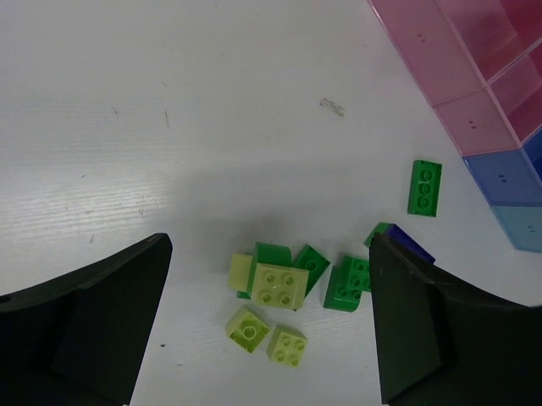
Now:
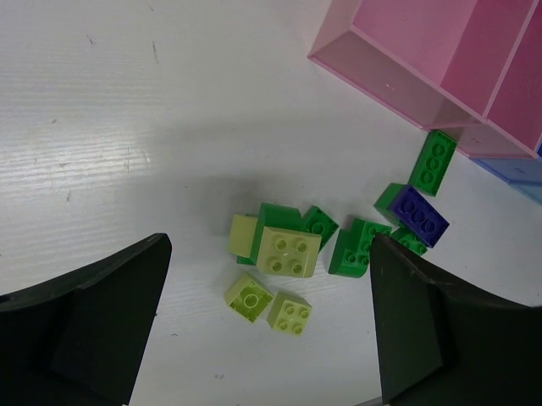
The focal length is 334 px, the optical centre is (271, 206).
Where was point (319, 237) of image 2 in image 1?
[307, 272]
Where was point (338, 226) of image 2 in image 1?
[330, 263]
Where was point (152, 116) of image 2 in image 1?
[163, 170]
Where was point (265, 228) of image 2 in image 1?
[258, 265]
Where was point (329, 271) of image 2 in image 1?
[324, 306]
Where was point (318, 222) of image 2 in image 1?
[310, 260]
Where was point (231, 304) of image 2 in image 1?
[231, 336]
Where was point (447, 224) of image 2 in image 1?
[433, 260]
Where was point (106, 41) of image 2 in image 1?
[127, 111]
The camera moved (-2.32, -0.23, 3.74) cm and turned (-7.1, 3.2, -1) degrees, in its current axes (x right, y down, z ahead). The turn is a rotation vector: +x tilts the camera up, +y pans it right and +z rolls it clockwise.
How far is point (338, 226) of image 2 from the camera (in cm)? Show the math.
Same point in image 1: (330, 263)
Lens distortion: small
Without the rotation = (330, 263) rotated by (7.1, -3.2, 1) degrees = (310, 222)
Parallax in x = 310 - 338 = -28 px
Pixels from centre = 310 - 271 = 39 px
Depth = (focal length × move right - pixels from centre × move ahead) / parallax = (334 × (-2.32) - 39 × 3.74) / (-28) = (-774.88 - 145.86) / (-28) = -920.74 / (-28) = 32.9 cm
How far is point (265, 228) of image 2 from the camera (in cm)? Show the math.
Same point in image 1: (258, 265)
Lens distortion: small
Without the rotation = (258, 265) rotated by (7.1, -3.2, 1) degrees = (239, 223)
Parallax in x = 239 - 265 = -26 px
Pixels from centre = 239 - 271 = -32 px
Depth = (focal length × move right - pixels from centre × move ahead) / parallax = (334 × (-2.32) - (-32) × 3.74) / (-26) = (-774.88 - (-119.68)) / (-26) = -655.2 / (-26) = 25.2 cm
